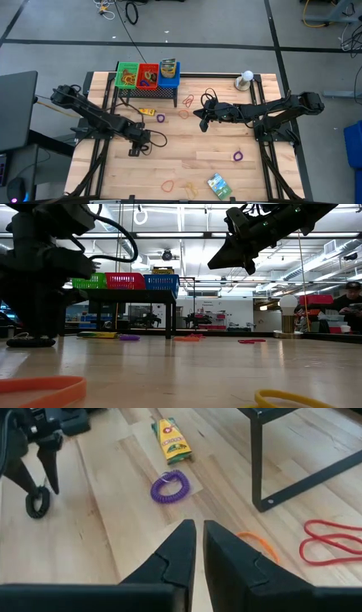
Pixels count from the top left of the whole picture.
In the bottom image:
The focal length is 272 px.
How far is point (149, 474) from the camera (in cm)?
38.7
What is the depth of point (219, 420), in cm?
43.9
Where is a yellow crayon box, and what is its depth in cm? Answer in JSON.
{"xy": [172, 442], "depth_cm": 40.1}
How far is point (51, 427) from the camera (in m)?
0.340
